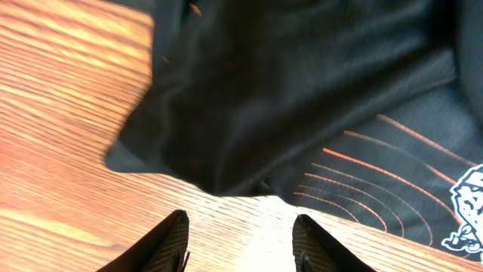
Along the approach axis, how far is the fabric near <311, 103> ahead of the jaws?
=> approximately 33 mm
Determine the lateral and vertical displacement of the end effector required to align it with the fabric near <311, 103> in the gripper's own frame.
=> right 31 mm; up 38 mm
